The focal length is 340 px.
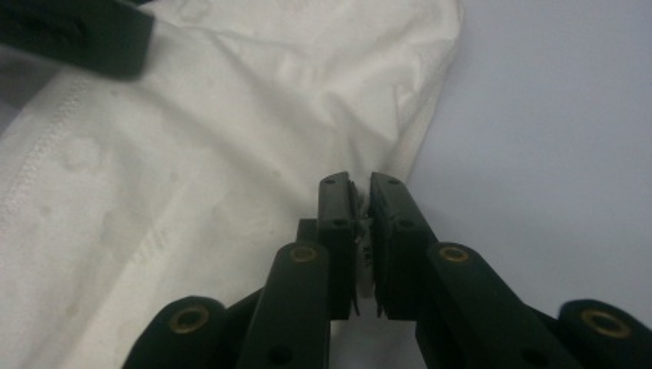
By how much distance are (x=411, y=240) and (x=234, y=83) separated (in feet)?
0.335

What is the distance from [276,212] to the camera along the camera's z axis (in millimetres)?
110

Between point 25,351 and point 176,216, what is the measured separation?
5.3cm

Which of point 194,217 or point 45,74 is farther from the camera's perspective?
point 45,74

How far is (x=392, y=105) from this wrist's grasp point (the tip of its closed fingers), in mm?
42

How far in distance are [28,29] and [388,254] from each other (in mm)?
127

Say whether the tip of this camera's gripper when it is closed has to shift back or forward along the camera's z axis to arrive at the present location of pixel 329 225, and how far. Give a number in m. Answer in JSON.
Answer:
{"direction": "back", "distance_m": 0.036}

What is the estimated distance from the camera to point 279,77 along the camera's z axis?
0.140m

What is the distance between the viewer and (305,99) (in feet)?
0.441

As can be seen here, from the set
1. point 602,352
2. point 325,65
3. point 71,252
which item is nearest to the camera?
point 602,352

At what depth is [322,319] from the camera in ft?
0.177

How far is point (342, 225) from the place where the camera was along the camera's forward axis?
0.077 m

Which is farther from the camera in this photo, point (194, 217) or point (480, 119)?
point (480, 119)

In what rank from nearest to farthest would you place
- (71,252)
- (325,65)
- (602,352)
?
(602,352)
(71,252)
(325,65)

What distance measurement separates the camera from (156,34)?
161 millimetres

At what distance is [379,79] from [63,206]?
4.77 inches

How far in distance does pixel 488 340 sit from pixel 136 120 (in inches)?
5.38

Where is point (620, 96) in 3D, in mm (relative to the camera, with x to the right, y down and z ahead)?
(130, -39, 147)

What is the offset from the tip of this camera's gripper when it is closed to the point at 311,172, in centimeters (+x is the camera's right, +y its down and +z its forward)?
(-1.4, -1.0, 0.5)

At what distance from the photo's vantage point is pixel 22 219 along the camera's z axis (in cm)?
10.8

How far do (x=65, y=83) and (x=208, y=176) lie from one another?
9.0 cm

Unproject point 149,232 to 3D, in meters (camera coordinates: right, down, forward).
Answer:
(-0.055, 0.015, 0.104)

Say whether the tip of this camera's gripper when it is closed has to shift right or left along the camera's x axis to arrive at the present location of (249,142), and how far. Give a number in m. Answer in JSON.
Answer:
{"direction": "left", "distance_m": 0.037}

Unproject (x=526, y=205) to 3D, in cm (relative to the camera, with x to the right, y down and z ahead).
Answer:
(7.6, 0.8, 12.6)

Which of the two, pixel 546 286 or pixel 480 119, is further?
pixel 480 119

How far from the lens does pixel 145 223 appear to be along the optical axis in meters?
0.106

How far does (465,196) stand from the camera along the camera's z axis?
0.420 ft
